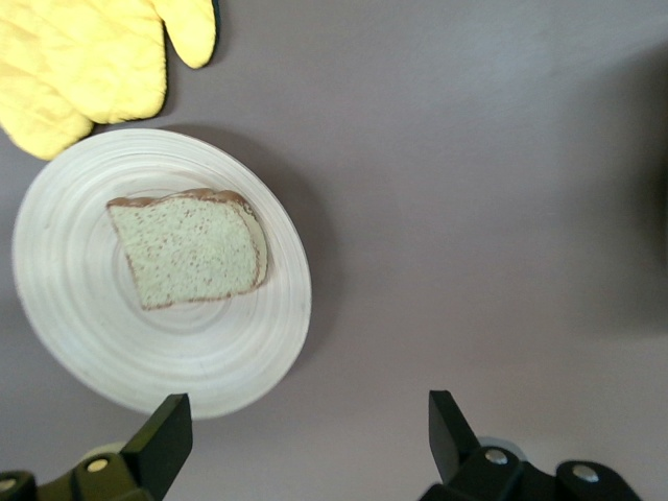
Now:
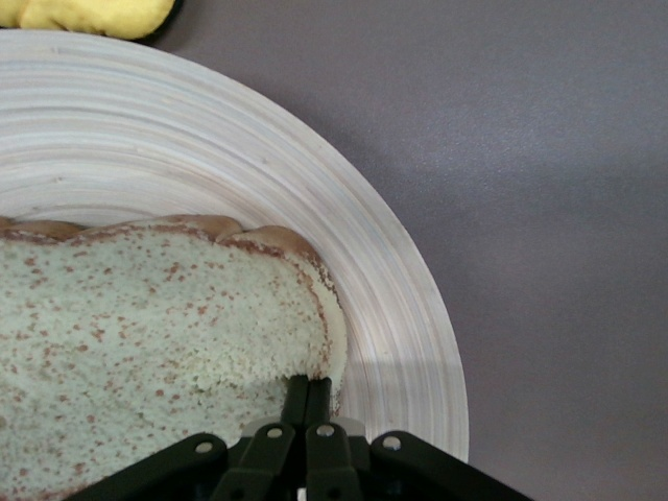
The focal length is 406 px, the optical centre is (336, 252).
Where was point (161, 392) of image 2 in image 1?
[192, 263]
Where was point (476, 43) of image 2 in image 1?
[304, 85]
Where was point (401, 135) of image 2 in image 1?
[276, 136]
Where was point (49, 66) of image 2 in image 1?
[123, 139]
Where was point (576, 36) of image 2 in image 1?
[355, 72]
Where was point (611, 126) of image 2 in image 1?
[382, 115]
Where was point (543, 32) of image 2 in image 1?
[337, 73]
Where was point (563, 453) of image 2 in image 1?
[388, 283]
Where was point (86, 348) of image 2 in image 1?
[161, 247]
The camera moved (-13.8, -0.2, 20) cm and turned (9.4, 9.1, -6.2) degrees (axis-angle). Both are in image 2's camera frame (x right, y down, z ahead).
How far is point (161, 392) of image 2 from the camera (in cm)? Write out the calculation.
In image 1: (192, 263)
Lens distortion: small
Without the rotation = (192, 263) rotated by (-9.4, -9.1, 6.2) degrees = (107, 313)
Disparity in y = 313 - 392 = -79 px
Pixels from centre = 313 - 252 = 61 px
Depth = (focal length * move down - pixels from centre * move ahead) / disparity = (406 * (-0.2) - 61 * 20) / (-79) = (-81.2 - 1220) / (-79) = -1301.2 / (-79) = 16.5 cm
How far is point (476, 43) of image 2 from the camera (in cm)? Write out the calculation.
In image 1: (304, 85)
Lens distortion: small
Without the rotation = (304, 85) rotated by (-9.4, -9.1, 6.2) degrees = (256, 150)
Disparity in x = 256 - 476 = -220 px
Pixels from centre = 256 - 336 = -80 px
Depth = (focal length * move right - pixels from centre * move ahead) / disparity = (406 * (-13.8) - (-80) * 20) / (-220) = (-5602.8 - (-1600)) / (-220) = -4002.8 / (-220) = 18.2 cm
